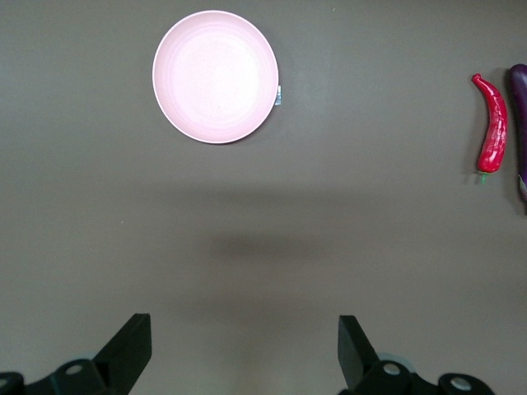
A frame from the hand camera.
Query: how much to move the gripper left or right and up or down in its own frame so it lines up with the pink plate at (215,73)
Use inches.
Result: left 2.9; up 9.3
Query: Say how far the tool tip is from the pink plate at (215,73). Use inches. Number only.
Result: 17.6
